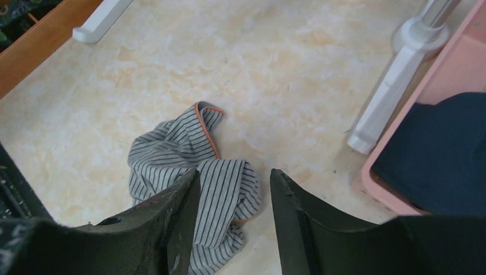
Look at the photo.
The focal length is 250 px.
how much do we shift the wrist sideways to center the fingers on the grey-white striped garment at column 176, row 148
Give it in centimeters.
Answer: Left by 8.4 cm
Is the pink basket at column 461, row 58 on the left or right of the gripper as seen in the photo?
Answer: Right
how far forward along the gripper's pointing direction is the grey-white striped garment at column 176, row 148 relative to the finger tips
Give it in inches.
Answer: About 4.8 in
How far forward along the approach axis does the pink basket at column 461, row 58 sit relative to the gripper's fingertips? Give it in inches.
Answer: About 8.4 in
